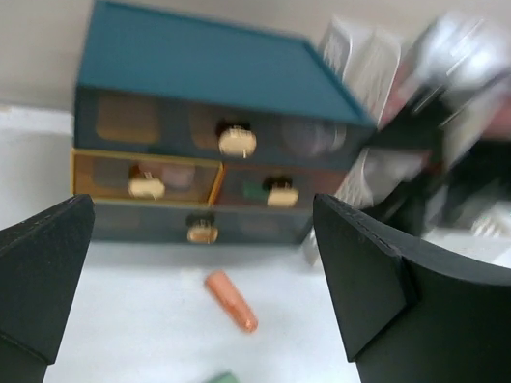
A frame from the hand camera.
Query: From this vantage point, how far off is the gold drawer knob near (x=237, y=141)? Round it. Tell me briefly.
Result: Maybe 39 cm.
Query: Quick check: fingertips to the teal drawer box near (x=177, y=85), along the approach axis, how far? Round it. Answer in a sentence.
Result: It's 22 cm.
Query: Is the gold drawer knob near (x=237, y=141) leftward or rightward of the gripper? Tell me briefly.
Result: Should be right.
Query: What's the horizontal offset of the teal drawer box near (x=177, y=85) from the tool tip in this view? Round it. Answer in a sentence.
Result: It's 3 cm to the left.
